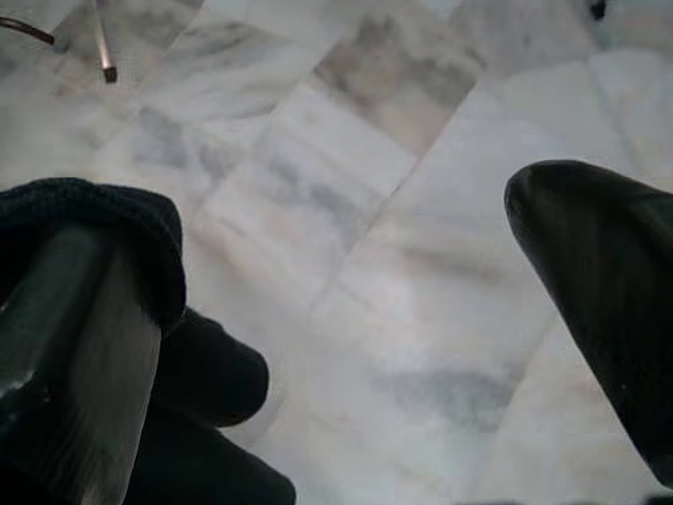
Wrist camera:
1. Pixel 385,323 is how far from pixel 656,448 in mm? Answer in JSON.
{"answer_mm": 740}
2. Determine whether pixel 656,448 is positioned at a distance of less than 30 millimeters from the camera. Answer in JSON.
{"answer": false}
3. Tell which is farther away: pixel 307,80 or pixel 385,323. Answer in JSON.
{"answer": "pixel 307,80"}
4. quick q: pixel 576,109 farther from cam than pixel 201,12? Answer in JSON.
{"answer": false}
